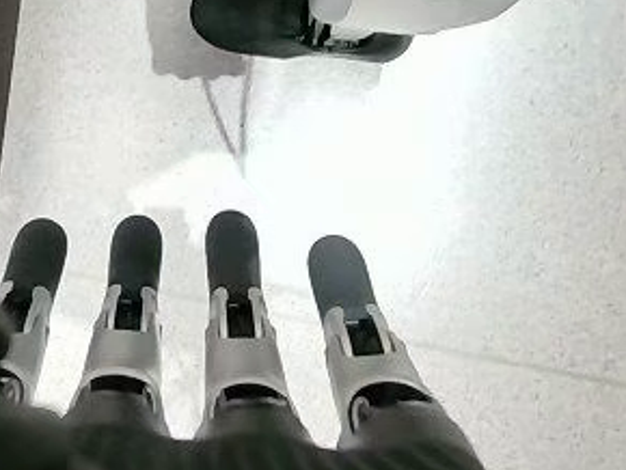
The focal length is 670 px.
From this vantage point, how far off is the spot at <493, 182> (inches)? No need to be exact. 24 inches, roughly.
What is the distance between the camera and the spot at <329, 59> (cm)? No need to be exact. Approximately 58 centimetres.
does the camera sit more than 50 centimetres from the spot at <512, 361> yes
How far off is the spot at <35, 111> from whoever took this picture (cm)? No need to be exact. Around 56 centimetres.
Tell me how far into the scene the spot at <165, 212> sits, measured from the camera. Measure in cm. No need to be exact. 59 centimetres, roughly.
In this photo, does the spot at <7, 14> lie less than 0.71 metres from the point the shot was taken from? yes
